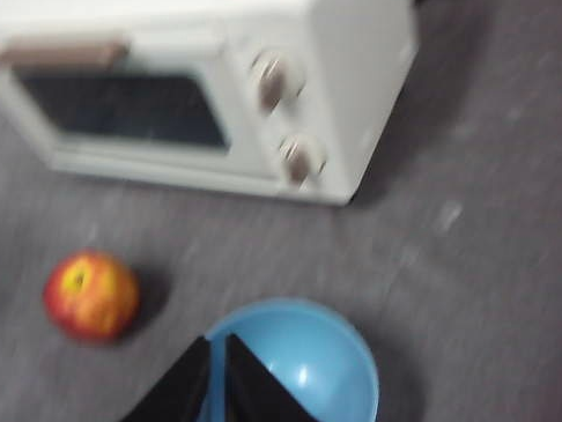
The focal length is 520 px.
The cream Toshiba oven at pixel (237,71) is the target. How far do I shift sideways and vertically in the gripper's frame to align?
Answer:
To center the cream Toshiba oven at pixel (237,71) on the tool axis, the gripper moves 1.5 cm right and 4.2 cm up.
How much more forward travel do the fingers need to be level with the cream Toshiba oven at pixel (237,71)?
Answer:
Counting only the direction the gripper points, the cream Toshiba oven at pixel (237,71) is ahead of the jaw tips by 27.0 cm.
